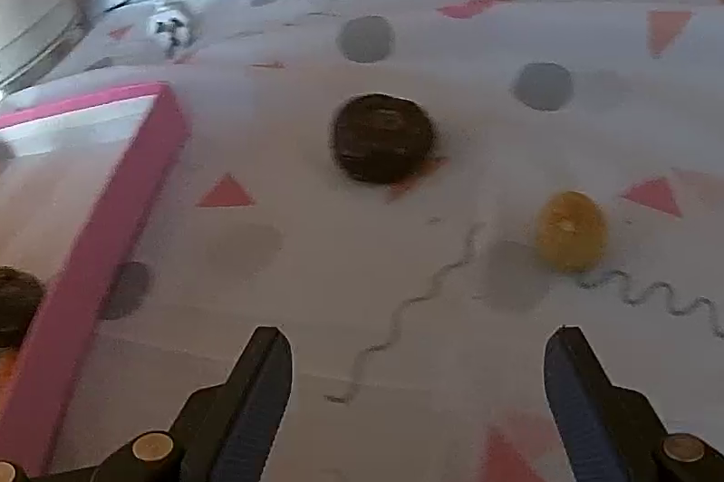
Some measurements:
If the small tan round fruit located at (572, 233) were nudged slightly to the right in the image, would the gap between it and the dark round fruit located at (381, 134) in the photo shrink? -> no
Poking the small tan round fruit located at (572, 233) so it drifts toward the dark round fruit located at (381, 134): right or left side, as the camera sees it? -> right
